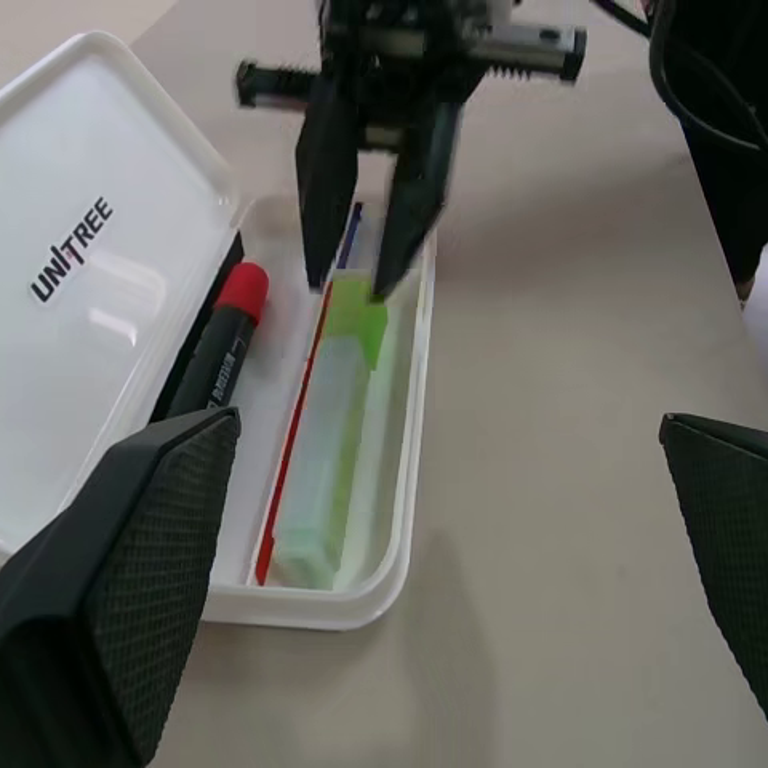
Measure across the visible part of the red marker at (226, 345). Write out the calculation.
Real size ≈ 1.9 cm
Edges: (201, 335), (245, 354)
Apparent size = sqrt((245 - 201)^2 + (354 - 335)^2) = 48 px
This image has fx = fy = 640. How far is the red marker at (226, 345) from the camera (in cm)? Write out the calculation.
Distance = focal length * real size / apparent size = 640 * 1.9 / 48 = 25.3 cm
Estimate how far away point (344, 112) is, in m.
0.20
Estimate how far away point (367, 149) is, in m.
0.22
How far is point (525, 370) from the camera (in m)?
0.23
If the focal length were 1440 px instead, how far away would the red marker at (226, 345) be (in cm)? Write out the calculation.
Distance = focal length * real size / apparent size = 1440 * 1.9 / 48 = 57.0 cm
